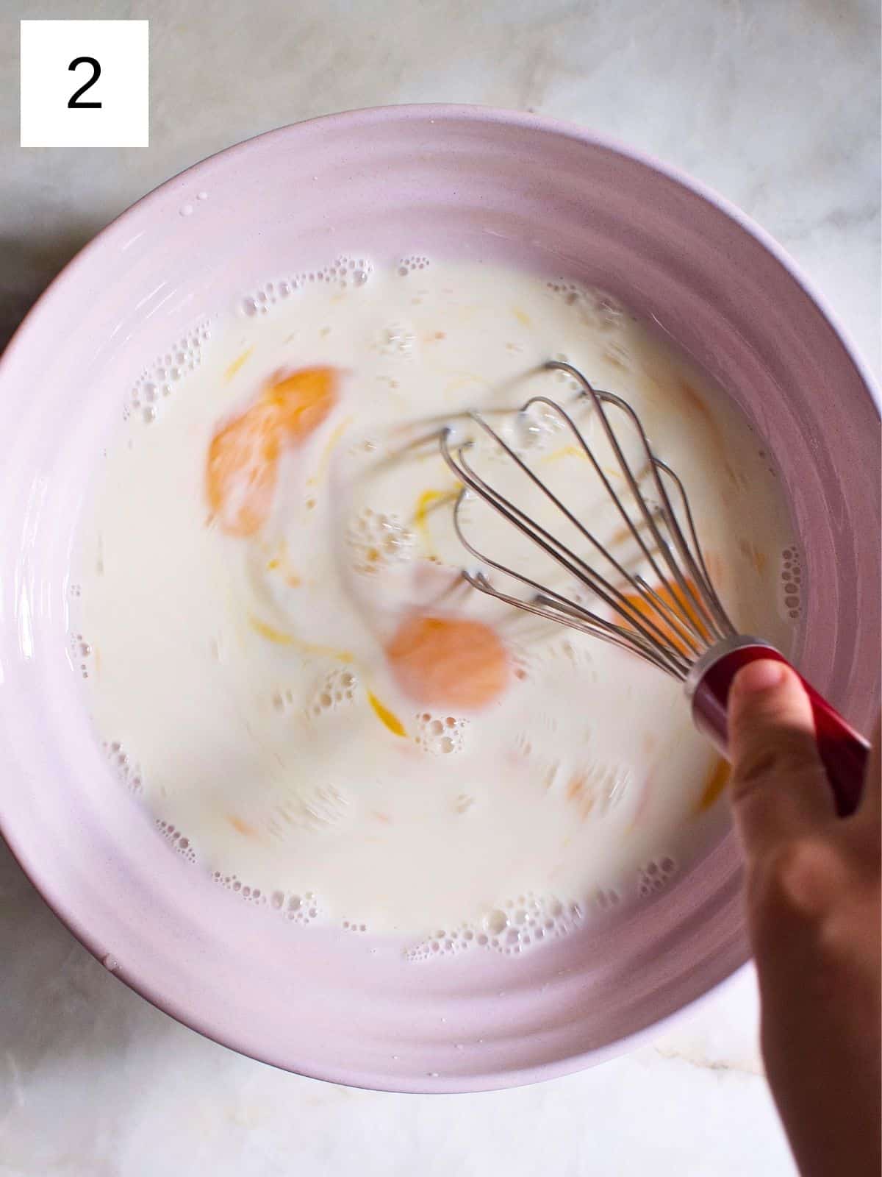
Operator: I'm wondering whether the red whisk handle is less wide than 0.06m.
Robot: Yes.
Operator: How long is the egg yolk at pixel (264, 446) in actual size? I need it in metres.
Robot: 0.059
Operator: How far back from the lens is the metal whisk? I need it in metres.
Robot: 0.467
Operator: How far into the scene is the egg yolk at pixel (264, 446), counting from the camera? I need it in metres.
Robot: 0.467
